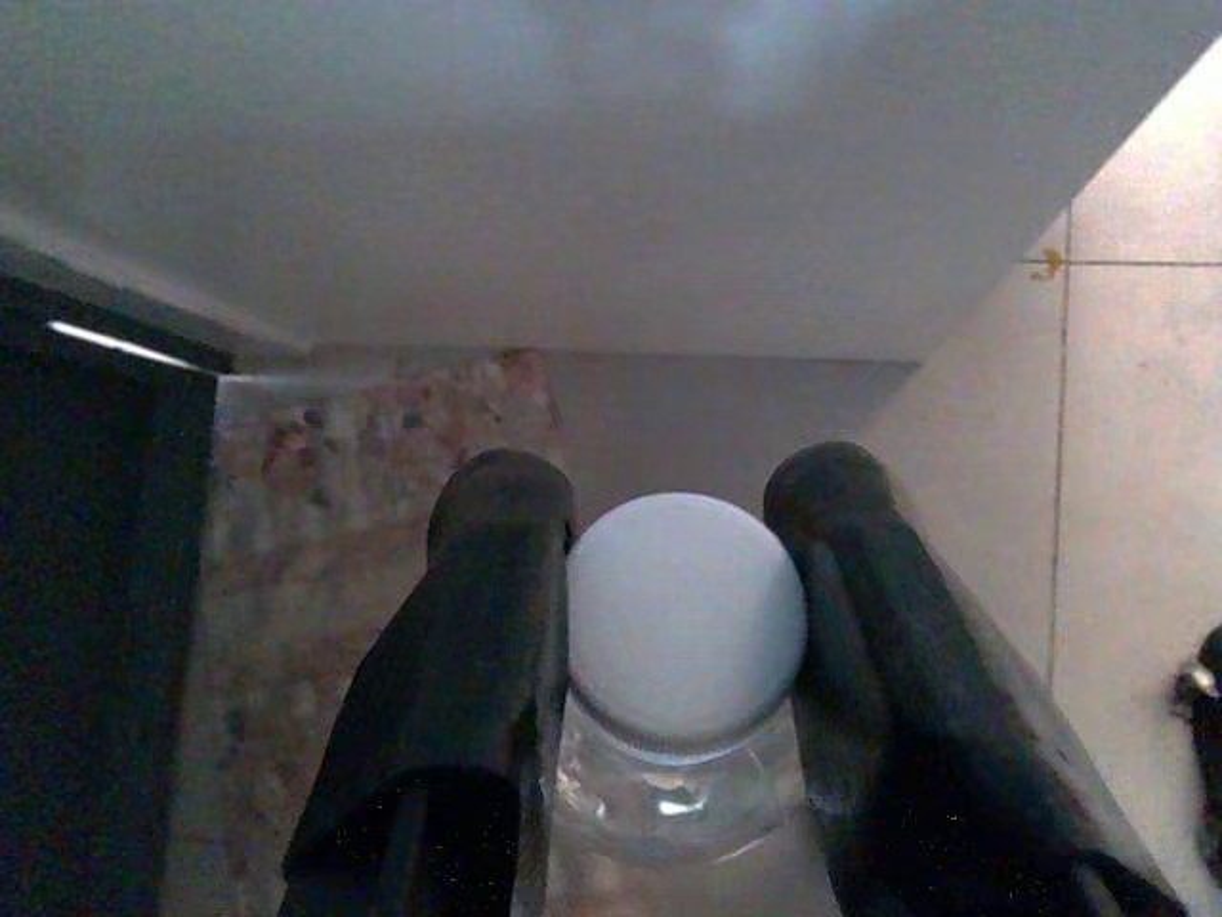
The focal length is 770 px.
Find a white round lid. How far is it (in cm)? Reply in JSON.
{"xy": [684, 591], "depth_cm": 8.2}
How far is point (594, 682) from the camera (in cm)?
7.9
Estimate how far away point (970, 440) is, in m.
0.624
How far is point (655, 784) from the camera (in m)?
0.091
